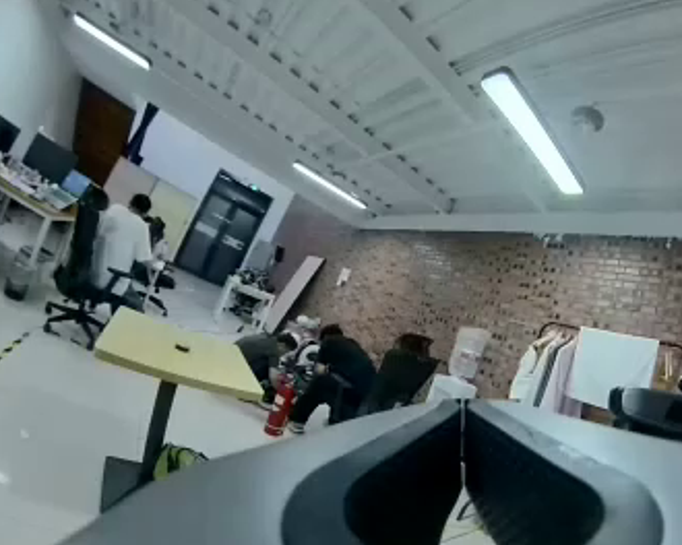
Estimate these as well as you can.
> closer one? the surface at (443, 271) / the surface at (412, 259)
Reply in plain English.
The closer one is the surface at (443, 271).
> Estimate depth: the surface at (664, 271). In metres, please. Reply in plain English.
Approximately 1.50 m.
> Checking: how far is the surface at (342, 67) from my camera right now in metres? Reply in plain English.
The surface at (342, 67) sits about 2.47 m away.
> The surface at (637, 310) from the surface at (616, 364), distance in metres? Reply in plain English.
~0.62 m
